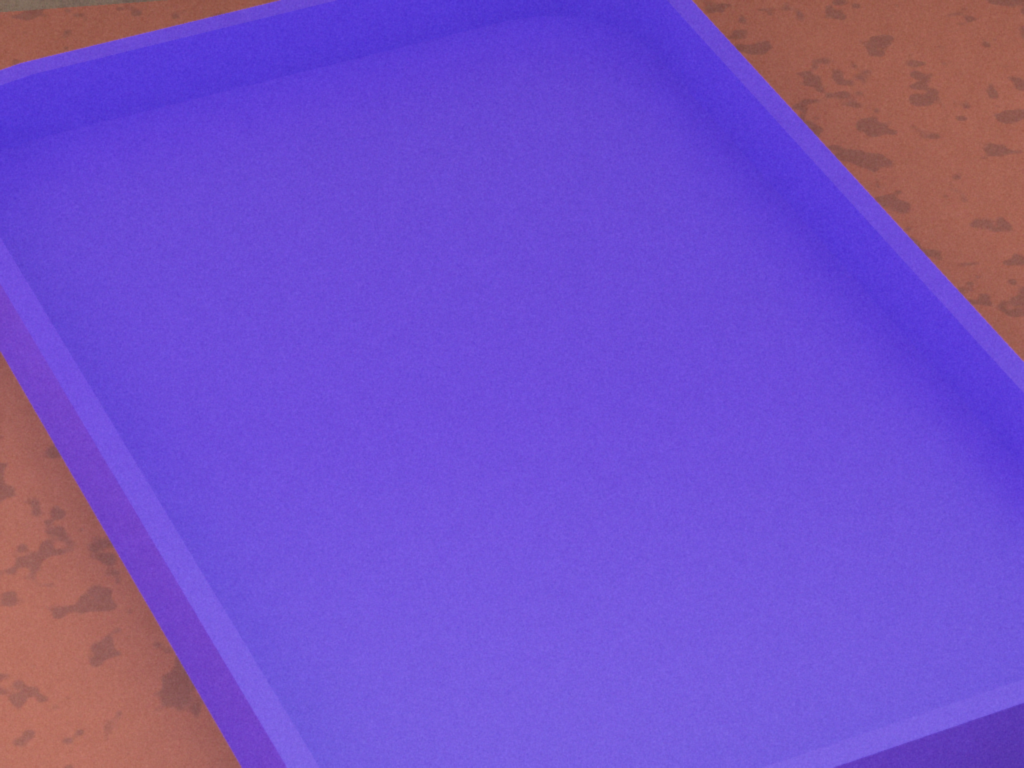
1. what is distance of the spot at pixel column 842, row 579 to the camera
approximately 57 cm
2. In this picture, how far from the camera is the spot at pixel column 449, row 77?
approximately 68 cm
3. Which of the spot at pixel column 271, row 133 and the spot at pixel column 973, row 595 is at the front, depth-wise?
the spot at pixel column 973, row 595
4. The spot at pixel column 643, row 531: more than 90 cm from the lens or not?
no
